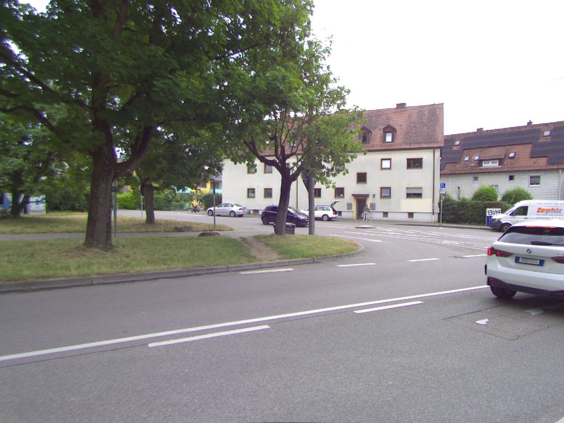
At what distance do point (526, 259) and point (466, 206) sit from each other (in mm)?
29916

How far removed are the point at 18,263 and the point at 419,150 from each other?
32.9 m

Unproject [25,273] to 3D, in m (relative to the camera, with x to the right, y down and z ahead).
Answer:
(-4.90, 1.14, 6.73)

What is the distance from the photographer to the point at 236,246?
11333mm

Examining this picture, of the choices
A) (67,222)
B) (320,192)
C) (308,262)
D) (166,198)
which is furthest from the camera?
(166,198)

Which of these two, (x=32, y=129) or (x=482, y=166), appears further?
(x=482, y=166)

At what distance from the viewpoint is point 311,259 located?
10510 mm

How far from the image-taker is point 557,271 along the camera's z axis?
16.1 ft

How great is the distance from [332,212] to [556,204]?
17454mm

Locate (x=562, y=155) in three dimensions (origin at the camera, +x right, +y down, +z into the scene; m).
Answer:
(30.86, -5.95, 37.56)

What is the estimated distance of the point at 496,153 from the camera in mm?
42083

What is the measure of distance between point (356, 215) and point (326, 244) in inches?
969

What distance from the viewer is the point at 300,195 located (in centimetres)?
3858

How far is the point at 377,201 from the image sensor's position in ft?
116

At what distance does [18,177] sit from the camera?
67.4 feet

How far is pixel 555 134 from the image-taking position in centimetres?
3943

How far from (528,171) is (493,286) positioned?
139 ft

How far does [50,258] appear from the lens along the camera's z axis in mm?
8065

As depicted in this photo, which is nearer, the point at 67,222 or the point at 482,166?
the point at 67,222

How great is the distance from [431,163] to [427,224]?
287 inches

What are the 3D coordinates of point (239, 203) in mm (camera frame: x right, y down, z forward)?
(-4391, -754, 36123)

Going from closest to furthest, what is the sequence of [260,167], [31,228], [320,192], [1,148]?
[31,228], [1,148], [320,192], [260,167]

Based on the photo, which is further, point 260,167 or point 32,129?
point 260,167
